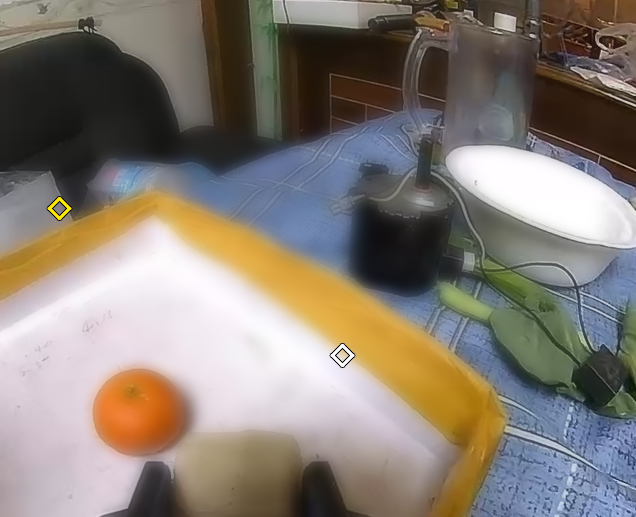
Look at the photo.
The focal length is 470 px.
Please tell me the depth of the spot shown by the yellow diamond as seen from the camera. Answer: That's 0.573 m.
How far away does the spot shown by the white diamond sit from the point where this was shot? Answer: The spot shown by the white diamond sits about 0.208 m away.
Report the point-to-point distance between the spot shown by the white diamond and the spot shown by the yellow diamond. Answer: Just about 0.522 m.
